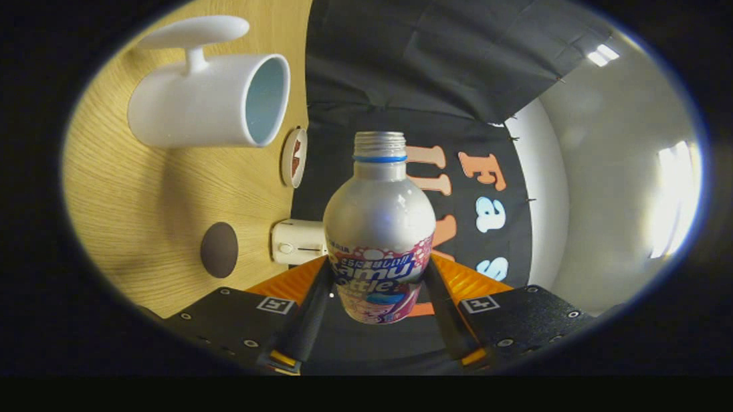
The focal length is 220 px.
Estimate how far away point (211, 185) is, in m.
0.189
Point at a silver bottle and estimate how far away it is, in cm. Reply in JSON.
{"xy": [380, 215], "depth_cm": 9.9}
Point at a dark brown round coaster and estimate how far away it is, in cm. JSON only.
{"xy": [220, 247], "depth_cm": 21.1}
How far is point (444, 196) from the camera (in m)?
0.804
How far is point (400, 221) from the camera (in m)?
0.099
